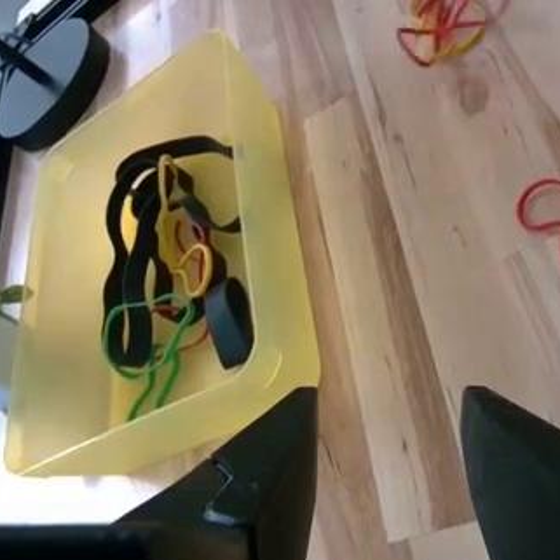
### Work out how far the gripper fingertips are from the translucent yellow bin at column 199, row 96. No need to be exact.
36 cm.

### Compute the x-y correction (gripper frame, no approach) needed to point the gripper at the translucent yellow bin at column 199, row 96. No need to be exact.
12 cm to the left; 7 cm up.

